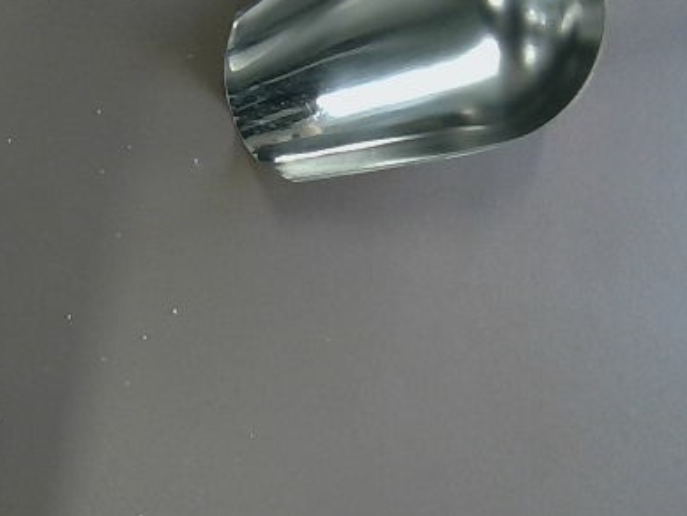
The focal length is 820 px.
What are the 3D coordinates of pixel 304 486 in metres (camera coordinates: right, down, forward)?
(-0.017, 0.098, 0.348)

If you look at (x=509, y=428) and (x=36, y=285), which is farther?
(x=509, y=428)

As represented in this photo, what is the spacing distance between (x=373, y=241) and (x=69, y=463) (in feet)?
0.517

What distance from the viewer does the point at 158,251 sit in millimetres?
337

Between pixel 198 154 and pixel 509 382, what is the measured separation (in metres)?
0.166

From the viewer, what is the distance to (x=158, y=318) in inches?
13.28

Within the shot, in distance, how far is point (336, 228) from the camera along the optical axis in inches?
13.69

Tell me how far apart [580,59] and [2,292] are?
0.248m

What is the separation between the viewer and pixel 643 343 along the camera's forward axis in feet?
1.211

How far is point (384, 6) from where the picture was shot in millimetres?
321

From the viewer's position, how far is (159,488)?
339 millimetres

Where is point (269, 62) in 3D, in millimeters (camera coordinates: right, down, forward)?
(-30, -78, 327)

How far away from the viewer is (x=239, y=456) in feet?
1.128

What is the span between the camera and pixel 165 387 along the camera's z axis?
1.110ft

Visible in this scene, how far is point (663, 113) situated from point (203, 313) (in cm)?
21.9

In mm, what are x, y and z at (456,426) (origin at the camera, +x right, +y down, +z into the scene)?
(49, 74, 358)

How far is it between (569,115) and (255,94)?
0.138 m

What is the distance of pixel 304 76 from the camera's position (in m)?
0.326

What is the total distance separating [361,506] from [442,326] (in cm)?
8.5

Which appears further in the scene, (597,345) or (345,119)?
(597,345)

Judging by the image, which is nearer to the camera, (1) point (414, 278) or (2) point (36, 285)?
(2) point (36, 285)
